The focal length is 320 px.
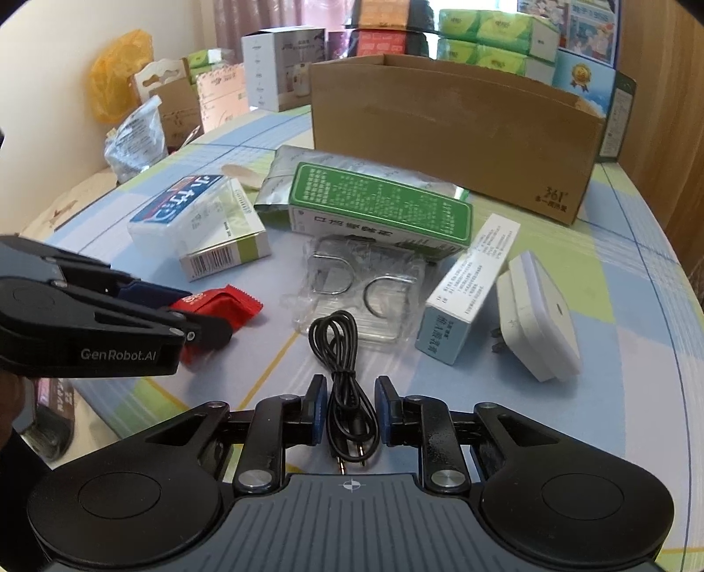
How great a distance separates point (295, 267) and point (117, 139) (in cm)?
114.6

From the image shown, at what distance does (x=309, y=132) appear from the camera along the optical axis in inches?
19.08

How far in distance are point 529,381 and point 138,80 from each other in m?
1.671

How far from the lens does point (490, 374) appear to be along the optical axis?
178mm

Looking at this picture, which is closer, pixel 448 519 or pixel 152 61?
pixel 448 519

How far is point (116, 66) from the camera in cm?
89.3

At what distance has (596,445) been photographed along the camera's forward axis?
138 mm

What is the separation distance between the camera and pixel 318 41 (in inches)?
20.66

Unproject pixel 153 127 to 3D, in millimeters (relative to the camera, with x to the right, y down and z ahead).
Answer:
(-734, -655, 937)

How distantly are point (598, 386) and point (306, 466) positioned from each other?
0.187 metres

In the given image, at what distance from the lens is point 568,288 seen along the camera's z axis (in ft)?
0.762

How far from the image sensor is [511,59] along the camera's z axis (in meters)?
0.413

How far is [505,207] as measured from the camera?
31.9 cm

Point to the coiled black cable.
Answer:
[341,374]

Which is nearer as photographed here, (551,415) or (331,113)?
(551,415)

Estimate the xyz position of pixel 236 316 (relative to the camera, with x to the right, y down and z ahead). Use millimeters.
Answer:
(-71, 8, 197)

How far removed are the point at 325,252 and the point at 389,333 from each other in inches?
2.68

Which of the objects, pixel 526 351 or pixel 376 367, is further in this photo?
pixel 376 367
